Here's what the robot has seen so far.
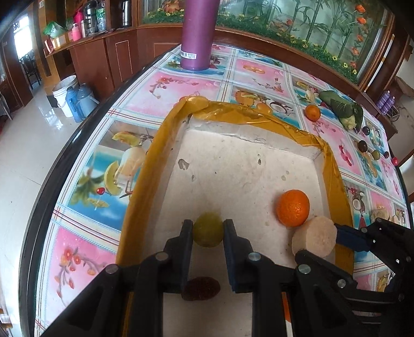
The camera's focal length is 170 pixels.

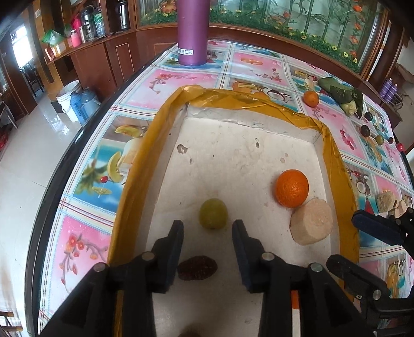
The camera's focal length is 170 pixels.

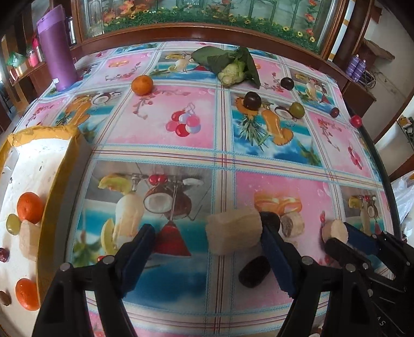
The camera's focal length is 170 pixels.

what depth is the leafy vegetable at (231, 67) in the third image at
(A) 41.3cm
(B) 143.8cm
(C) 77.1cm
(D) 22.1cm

D

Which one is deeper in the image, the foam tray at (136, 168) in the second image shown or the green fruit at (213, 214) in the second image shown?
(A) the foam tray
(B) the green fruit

B

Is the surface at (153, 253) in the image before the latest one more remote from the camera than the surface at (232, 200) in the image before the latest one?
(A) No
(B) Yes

A

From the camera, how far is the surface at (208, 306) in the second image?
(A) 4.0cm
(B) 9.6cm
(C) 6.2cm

B

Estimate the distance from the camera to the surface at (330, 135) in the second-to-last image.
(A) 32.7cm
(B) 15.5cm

B

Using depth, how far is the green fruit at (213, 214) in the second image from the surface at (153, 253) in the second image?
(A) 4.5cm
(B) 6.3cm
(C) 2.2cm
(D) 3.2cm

B

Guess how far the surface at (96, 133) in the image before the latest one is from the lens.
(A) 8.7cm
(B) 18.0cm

B

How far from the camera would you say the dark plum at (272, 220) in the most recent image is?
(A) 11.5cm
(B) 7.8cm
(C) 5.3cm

A

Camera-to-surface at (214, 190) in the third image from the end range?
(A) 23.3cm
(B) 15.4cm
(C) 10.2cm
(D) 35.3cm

B

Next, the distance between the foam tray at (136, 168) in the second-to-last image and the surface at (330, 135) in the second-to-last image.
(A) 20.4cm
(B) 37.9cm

A

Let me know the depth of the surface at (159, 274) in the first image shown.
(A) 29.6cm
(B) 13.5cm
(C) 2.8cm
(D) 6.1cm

D

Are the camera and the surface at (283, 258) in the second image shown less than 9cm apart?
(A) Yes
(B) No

B

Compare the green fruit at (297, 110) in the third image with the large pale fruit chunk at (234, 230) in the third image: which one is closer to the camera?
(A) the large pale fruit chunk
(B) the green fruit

A

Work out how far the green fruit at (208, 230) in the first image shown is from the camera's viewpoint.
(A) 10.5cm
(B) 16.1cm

A

